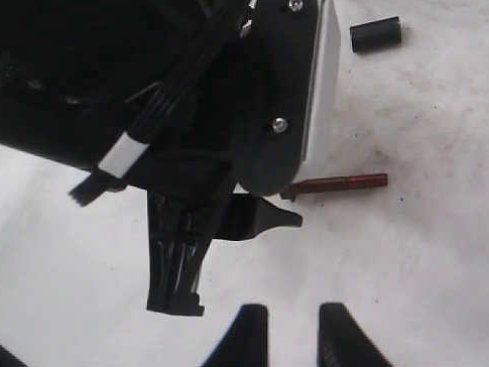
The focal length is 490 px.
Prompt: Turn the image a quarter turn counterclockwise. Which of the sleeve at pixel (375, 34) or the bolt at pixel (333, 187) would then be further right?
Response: The bolt.

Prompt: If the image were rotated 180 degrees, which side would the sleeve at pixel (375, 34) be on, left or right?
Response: Left.

